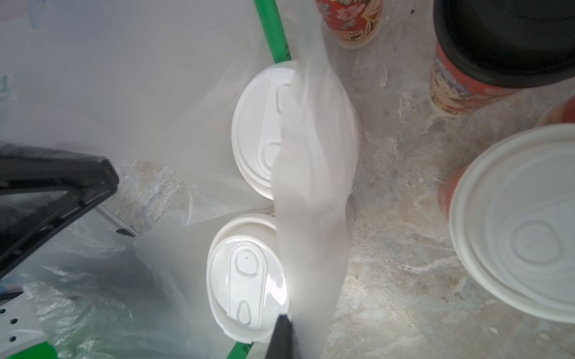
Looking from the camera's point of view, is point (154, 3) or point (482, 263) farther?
point (154, 3)

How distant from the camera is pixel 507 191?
11.4cm

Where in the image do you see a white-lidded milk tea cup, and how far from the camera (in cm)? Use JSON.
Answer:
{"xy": [247, 284], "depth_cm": 18.1}

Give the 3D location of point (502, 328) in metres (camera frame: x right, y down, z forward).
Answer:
(0.238, 0.154, 0.258)

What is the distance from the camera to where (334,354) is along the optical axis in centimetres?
33.7

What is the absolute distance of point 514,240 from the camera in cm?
11.3

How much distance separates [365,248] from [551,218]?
0.221 metres

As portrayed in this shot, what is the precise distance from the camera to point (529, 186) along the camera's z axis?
0.111 meters

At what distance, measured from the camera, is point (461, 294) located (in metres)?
0.273

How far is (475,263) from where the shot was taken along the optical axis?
12.4 centimetres

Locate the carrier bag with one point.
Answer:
[314, 196]

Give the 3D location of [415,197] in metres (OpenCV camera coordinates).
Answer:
(0.155, 0.021, 0.292)

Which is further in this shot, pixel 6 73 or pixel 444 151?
pixel 6 73

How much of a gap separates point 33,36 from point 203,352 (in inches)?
23.66

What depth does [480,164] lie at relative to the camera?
0.127 metres

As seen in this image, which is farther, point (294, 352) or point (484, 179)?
point (484, 179)

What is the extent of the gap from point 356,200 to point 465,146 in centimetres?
13.5

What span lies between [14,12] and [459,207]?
68.3cm

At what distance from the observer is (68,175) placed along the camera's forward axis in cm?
10.6
